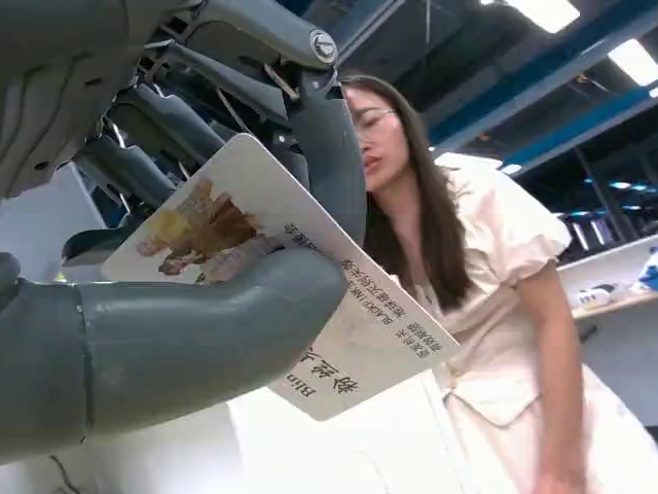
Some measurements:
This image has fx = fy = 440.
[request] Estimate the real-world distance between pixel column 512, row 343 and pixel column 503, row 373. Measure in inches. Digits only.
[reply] 1.8
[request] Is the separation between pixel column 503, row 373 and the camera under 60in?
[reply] yes
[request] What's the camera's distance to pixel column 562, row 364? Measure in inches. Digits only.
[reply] 23.7
